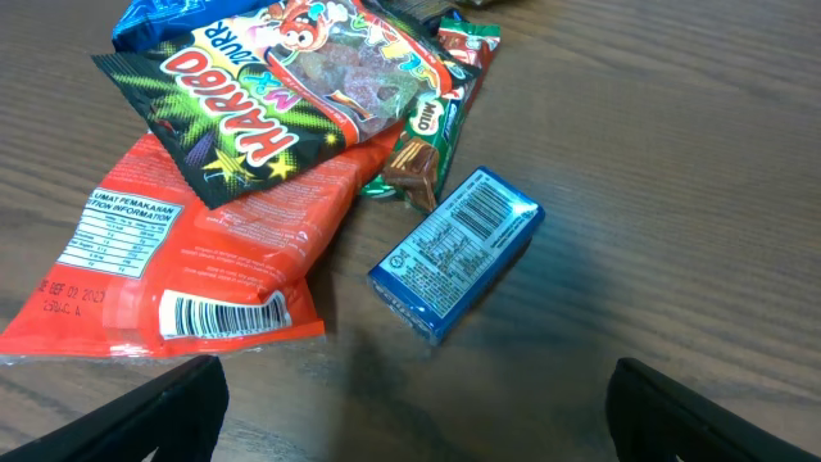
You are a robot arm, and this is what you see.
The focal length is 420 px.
The Haribo bag at column 275, row 87 has a depth from the camera of 8.0 inches.
In the gripper's frame, the Haribo bag at column 275, row 87 sits relative to its pointing line, up or down, at 1.8 inches up.
In the left-right direction, the small blue box at column 438, row 270 is displaced from the claw by 0.4 inches right.
To be level with the small blue box at column 438, row 270, the gripper must still advance 3.0 inches.
The off-center distance of the Haribo bag at column 275, row 87 from the gripper centerline is 2.6 inches left.
